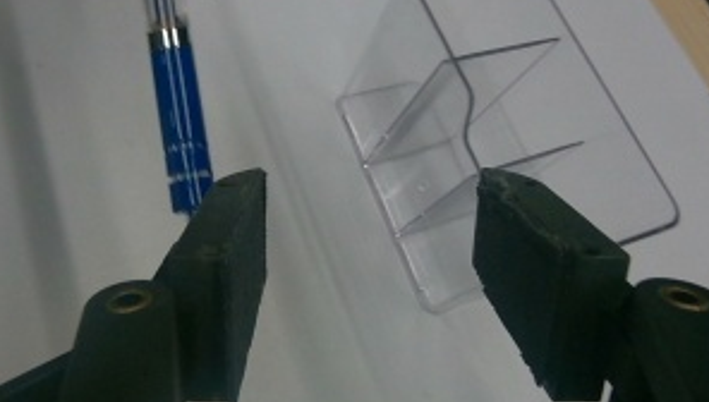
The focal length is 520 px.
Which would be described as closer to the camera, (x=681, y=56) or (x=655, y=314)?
(x=655, y=314)

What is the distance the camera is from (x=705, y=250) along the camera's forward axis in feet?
1.072

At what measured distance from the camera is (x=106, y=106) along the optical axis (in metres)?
0.247

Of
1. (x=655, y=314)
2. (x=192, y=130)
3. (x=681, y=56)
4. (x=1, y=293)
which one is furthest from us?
(x=681, y=56)

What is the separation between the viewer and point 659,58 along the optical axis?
0.380 meters

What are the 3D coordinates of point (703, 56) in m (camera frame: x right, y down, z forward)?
(0.266, -0.112, 0.408)

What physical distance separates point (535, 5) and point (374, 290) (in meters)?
0.147

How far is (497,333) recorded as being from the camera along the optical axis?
267 mm

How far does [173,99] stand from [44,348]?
138mm

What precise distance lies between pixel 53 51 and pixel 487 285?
250 millimetres

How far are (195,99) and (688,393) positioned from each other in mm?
119

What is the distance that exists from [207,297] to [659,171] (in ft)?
1.137

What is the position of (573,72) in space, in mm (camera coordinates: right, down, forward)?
(90, -53, 218)

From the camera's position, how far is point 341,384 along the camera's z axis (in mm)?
236

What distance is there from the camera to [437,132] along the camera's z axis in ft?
0.692

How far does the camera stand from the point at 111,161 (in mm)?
239

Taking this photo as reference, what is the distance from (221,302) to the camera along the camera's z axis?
0.070 meters

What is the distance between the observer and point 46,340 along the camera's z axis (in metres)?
0.207

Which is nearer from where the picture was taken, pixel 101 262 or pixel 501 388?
pixel 101 262

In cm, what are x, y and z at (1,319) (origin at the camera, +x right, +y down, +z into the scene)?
(-14.4, 4.8, 20.4)

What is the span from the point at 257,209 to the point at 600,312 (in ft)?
0.185

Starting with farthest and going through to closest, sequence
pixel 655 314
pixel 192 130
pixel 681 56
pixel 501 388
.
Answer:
pixel 681 56 > pixel 501 388 > pixel 192 130 > pixel 655 314

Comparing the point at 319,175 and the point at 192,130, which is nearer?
the point at 192,130
